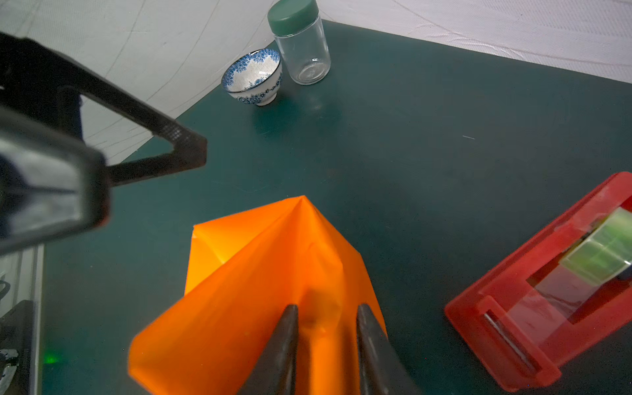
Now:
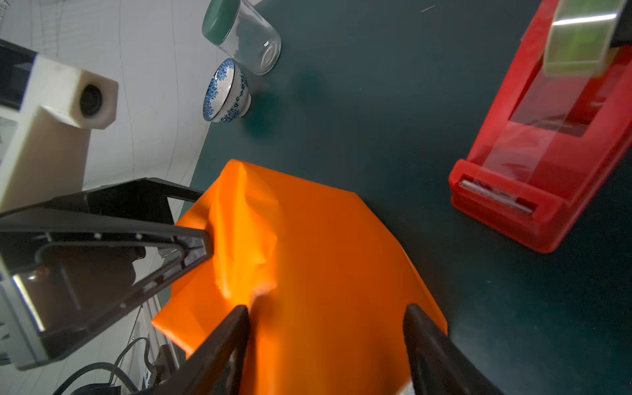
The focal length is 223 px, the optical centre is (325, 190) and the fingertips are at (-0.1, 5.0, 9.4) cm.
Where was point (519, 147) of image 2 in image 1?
[538, 313]
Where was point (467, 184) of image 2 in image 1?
[489, 319]
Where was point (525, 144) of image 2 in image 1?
[543, 313]
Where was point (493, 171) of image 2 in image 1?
[516, 323]
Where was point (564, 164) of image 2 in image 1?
[563, 342]
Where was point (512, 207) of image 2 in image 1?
[519, 359]
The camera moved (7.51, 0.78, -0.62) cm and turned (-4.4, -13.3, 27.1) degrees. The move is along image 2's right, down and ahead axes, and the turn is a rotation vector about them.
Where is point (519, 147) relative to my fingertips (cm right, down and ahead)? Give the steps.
In image 1: (538, 313)
Lens distortion: small
With the camera's turn undone = (538, 313) rotated by (4.4, 13.3, -27.1) degrees = (705, 172)
Disparity in x = 705 − 519 = 186 px
Pixels from centre = 705 − 325 = 380 px
Depth = (focal length × move right − pixels from centre × move ahead) ÷ disparity = (223 × 7.51 − 380 × (-0.62)) ÷ 186 = (1674.73 − (-235.6)) ÷ 186 = 1910.33 ÷ 186 = 10.3 cm
Right of the camera = (x − centre x) × depth ÷ focal length = (519 − 325) × 10.3 ÷ 223 = 9.0 cm
Down from the camera = (y − centre y) × depth ÷ focal length = (147 − 190) × 10.3 ÷ 223 = -2.0 cm
From the fingertips = (right, down, depth) − fingertips = (9.0, -2.0, 10.3) − (-0.1, 5.0, 9.4) = (9.1, -7.0, 0.9) cm
Would the fingertips close on that exact spot? no
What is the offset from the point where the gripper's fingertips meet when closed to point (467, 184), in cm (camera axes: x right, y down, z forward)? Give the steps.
In image 1: (489, 319)
Lens distortion: small
With the camera's turn undone = (489, 319) rotated by (4.4, 13.3, -27.1) degrees = (631, 207)
Disparity in x = 631 − 467 = 164 px
Pixels from centre = 631 − 325 = 306 px
Depth = (focal length × move right − pixels from centre × move ahead) ÷ disparity = (223 × 7.51 − 306 × (-0.62)) ÷ 164 = (1674.73 − (-189.72)) ÷ 164 = 1864.45 ÷ 164 = 11.4 cm
Right of the camera = (x − centre x) × depth ÷ focal length = (467 − 325) × 11.4 ÷ 223 = 7.3 cm
Down from the camera = (y − centre y) × depth ÷ focal length = (184 − 190) × 11.4 ÷ 223 = -0.3 cm
From the fingertips = (right, down, depth) − fingertips = (7.3, -0.3, 11.4) − (-0.1, 5.0, 9.4) = (7.4, -5.3, 2.0) cm
Would the fingertips close on that exact spot? no
